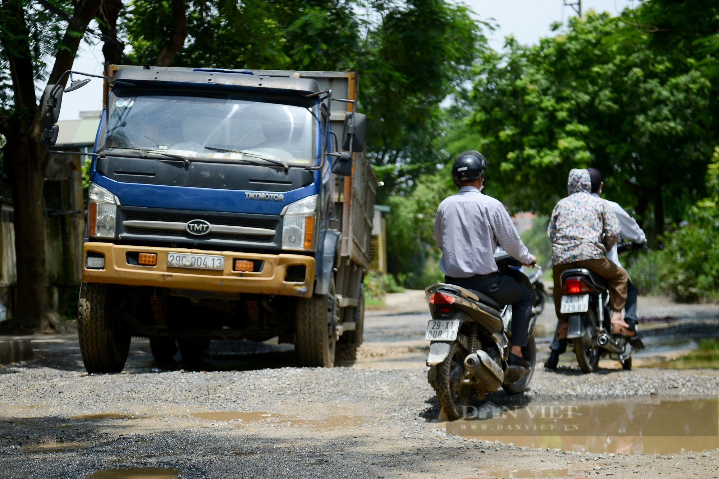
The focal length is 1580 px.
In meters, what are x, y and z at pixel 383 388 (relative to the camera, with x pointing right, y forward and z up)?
(0.20, 13.18, -1.24)

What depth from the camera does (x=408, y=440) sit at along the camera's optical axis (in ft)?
30.8

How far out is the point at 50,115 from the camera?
46.6ft

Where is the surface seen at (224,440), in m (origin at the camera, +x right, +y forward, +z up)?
(-0.78, 9.15, -1.16)

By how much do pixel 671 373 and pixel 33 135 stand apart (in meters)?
12.9

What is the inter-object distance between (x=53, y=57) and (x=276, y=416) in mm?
10986

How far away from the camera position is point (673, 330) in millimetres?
25859

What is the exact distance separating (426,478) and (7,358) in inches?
403

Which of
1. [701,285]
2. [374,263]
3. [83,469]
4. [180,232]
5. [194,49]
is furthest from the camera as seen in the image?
[374,263]

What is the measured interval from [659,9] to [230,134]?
916 cm

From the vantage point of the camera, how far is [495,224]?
11109mm

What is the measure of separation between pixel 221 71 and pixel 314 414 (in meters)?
4.93

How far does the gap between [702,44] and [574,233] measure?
887cm

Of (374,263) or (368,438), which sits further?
(374,263)

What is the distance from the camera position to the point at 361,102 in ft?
95.5

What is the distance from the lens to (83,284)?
579 inches

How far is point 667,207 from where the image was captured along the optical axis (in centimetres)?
5872

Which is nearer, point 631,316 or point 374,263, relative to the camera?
point 631,316

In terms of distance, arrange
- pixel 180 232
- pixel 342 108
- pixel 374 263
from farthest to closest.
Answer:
pixel 374 263
pixel 342 108
pixel 180 232

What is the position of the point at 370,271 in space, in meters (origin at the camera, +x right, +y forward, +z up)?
(0.47, 65.50, -1.33)

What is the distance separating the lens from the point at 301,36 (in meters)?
24.6

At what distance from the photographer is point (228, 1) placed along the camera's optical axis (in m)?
21.9

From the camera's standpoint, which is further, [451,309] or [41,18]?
[41,18]
